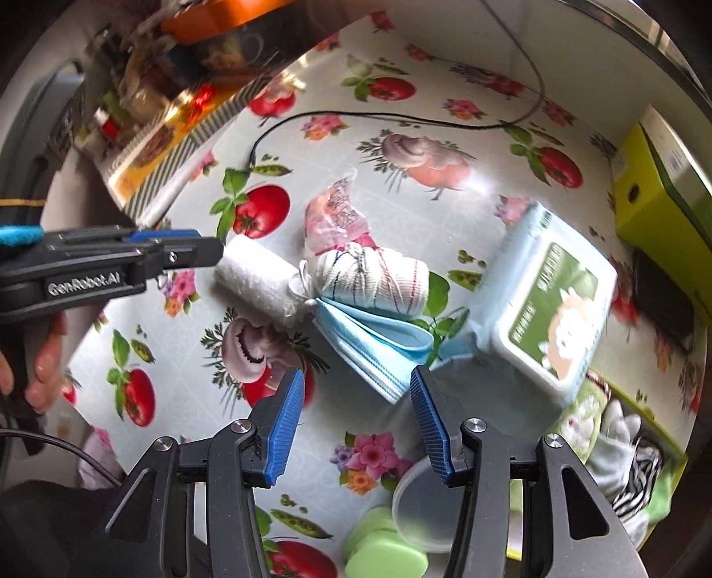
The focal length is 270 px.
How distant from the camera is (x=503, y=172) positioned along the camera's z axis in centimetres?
23.6

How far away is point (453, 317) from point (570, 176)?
0.245 meters

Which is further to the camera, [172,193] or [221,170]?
[172,193]

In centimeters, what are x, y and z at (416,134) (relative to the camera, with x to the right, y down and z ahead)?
(6.9, -19.0, 26.3)

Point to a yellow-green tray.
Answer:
(668,449)

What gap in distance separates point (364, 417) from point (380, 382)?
0.170 ft

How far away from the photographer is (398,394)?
0.524 feet

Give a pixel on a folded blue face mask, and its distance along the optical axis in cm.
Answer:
(378, 343), 17.3 cm

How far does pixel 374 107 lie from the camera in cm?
28.6

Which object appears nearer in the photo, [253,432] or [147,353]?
[253,432]

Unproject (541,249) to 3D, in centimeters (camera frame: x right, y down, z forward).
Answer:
(12.0, -3.4, 14.5)

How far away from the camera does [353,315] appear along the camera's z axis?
7.27 inches

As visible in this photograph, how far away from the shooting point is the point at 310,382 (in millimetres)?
206

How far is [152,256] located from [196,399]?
0.170 metres

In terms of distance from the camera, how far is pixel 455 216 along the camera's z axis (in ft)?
0.748

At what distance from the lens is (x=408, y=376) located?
16.3cm

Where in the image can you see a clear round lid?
[423, 507]

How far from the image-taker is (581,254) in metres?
0.141

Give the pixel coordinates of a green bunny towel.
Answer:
(583, 409)

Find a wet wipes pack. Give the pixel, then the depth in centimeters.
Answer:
(548, 311), 13.1 centimeters

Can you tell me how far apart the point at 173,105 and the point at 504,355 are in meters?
0.697

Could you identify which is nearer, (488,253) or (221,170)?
(488,253)
